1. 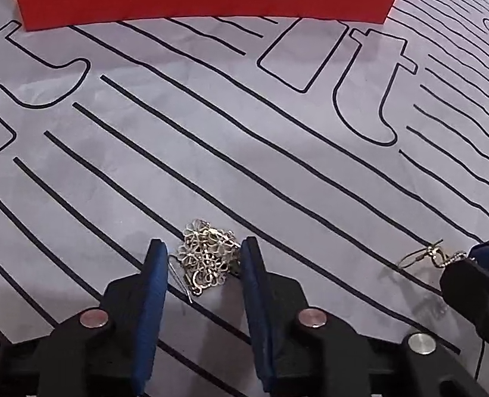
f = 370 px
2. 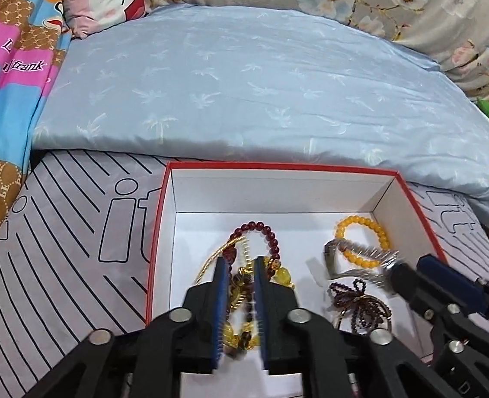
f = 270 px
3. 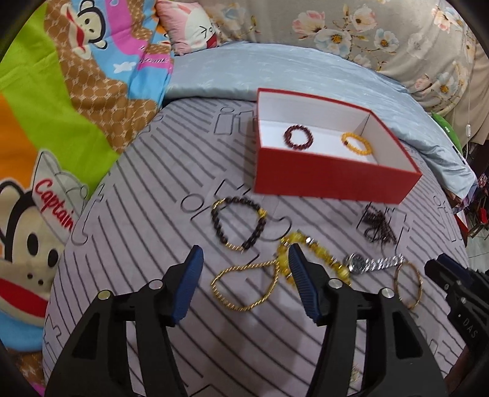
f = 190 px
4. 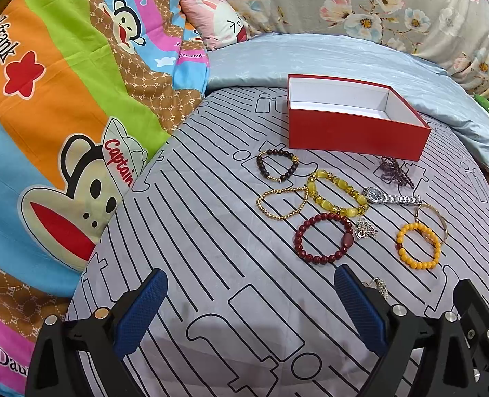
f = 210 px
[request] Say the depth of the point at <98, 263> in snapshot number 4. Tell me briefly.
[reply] Around 210 millimeters.
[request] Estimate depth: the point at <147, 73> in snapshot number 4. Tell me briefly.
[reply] I'd say 409 millimeters.
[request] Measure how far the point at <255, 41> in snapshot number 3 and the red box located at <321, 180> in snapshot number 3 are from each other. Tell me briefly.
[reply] Around 1087 millimeters.
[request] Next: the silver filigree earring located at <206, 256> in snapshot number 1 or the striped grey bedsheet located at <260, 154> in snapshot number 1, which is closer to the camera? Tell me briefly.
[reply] That's the silver filigree earring.
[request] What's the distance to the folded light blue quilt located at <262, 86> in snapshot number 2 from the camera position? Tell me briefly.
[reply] 387 millimeters from the camera.
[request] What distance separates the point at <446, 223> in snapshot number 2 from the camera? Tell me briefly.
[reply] Looks like 288 millimeters.
